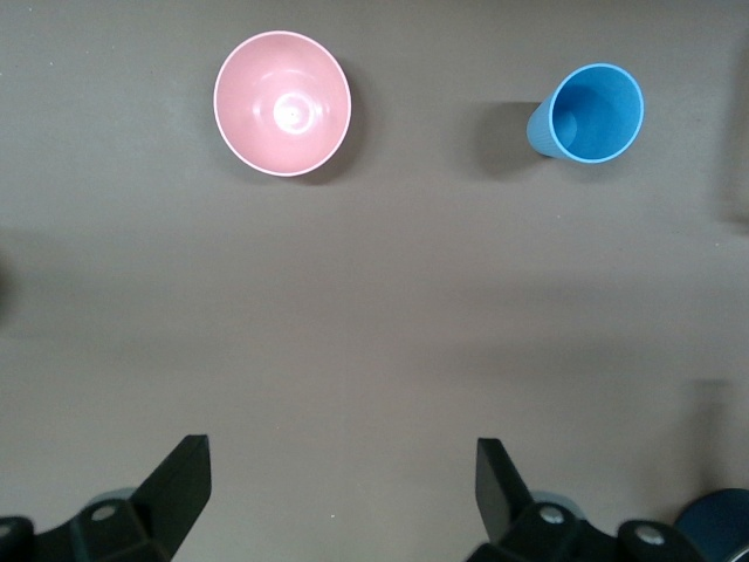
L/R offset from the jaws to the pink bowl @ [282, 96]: Left: 8.7 cm
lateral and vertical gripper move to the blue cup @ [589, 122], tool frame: Right: 23.5 cm, up: 19.0 cm
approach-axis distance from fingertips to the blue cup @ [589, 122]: 32.8 cm
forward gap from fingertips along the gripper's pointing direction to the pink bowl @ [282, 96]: 34.5 cm
